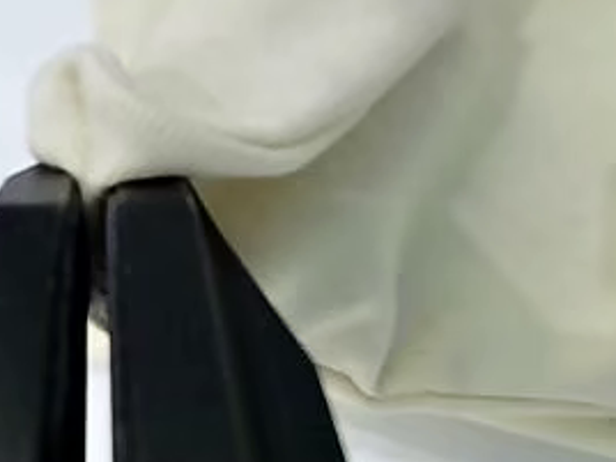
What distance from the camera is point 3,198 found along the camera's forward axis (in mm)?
73

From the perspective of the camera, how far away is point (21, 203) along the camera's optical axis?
0.072 meters

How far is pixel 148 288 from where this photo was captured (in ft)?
0.215

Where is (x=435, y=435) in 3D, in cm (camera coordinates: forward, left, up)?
(17.6, -2.8, -4.6)

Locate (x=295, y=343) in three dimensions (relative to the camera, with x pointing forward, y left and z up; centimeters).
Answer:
(6.7, 0.1, -1.0)

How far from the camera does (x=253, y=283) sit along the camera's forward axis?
0.229ft

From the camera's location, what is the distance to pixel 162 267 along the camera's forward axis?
0.221 ft

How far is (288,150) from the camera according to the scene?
9.6 cm

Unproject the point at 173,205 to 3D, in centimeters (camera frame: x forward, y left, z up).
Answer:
(7.4, 1.4, 0.3)

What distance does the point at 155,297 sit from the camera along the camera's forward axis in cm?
6.5

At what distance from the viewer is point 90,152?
0.257 ft

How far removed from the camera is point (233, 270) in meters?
0.070
